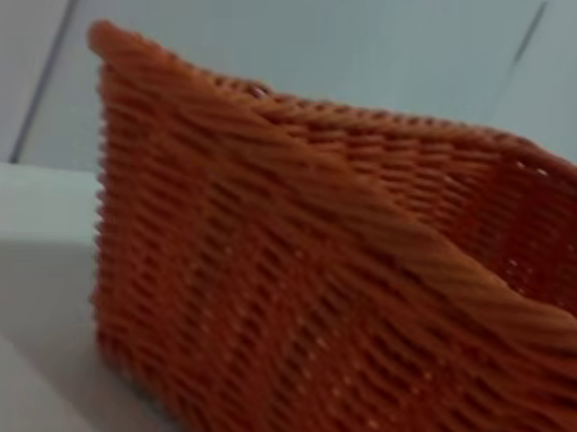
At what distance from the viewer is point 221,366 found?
1.129ft

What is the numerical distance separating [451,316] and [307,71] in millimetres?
364

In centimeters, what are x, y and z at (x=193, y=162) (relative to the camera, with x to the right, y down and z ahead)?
(-2.8, -1.6, 33.1)

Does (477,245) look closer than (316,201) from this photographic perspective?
No

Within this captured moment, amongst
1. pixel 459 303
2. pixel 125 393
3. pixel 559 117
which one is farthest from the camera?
pixel 559 117

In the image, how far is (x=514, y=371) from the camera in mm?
273

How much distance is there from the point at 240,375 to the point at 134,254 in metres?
0.055

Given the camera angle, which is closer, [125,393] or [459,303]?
[459,303]

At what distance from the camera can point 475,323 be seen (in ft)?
0.904

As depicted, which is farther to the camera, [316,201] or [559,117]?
[559,117]

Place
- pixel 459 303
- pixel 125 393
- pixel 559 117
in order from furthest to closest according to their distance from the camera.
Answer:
pixel 559 117 → pixel 125 393 → pixel 459 303

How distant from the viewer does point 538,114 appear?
791 millimetres

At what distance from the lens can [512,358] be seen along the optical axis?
0.892ft

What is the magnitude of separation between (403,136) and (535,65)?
0.298 metres

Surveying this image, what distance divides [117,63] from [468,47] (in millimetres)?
397

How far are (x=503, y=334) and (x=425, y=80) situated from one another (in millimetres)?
439

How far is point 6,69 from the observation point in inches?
19.91

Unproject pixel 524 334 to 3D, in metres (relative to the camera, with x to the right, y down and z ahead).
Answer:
(0.055, 0.028, 0.268)

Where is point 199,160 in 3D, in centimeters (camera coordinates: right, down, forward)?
(-2.6, -1.6, 32.9)

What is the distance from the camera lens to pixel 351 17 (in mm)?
627

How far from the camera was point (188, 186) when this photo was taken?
335 mm

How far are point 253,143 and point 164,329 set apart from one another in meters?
0.081

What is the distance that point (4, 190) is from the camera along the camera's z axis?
1.664 feet
